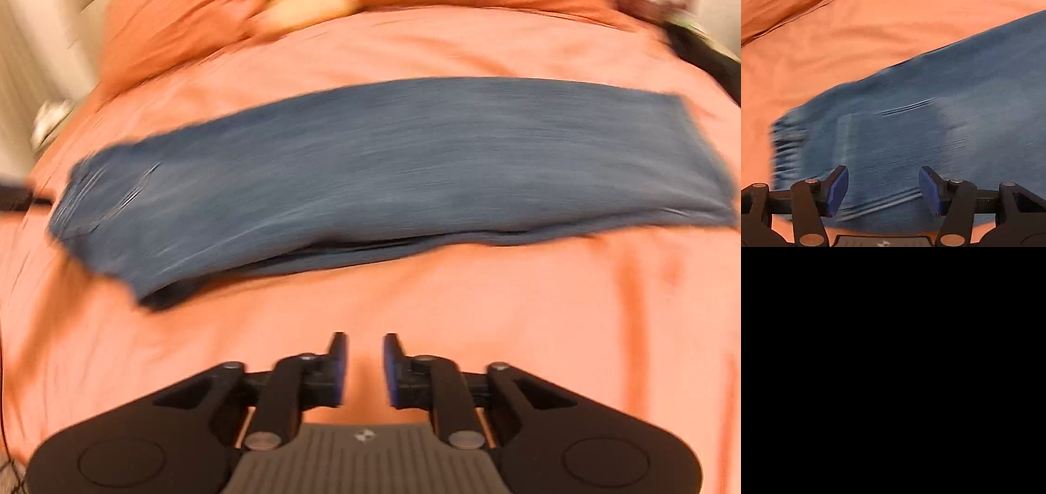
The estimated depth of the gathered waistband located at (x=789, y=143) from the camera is 316 millimetres.
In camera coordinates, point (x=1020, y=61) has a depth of 316 millimetres.
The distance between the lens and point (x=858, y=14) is 519 millimetres.
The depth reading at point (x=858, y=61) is 432 millimetres.
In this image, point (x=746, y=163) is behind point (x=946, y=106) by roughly 78 millimetres.
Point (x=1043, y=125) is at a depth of 247 millimetres.
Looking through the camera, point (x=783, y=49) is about 548 millimetres away.
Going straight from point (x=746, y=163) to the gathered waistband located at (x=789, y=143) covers 145 millimetres.
